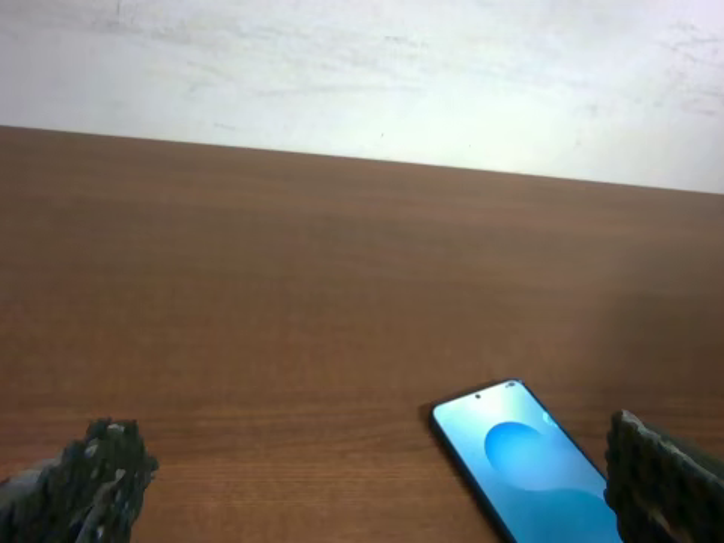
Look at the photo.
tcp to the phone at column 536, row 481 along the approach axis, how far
0.125 m.
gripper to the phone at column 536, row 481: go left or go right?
Right.
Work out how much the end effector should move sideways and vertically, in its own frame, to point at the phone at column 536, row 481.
Right 0.088 m; down 0.156 m.
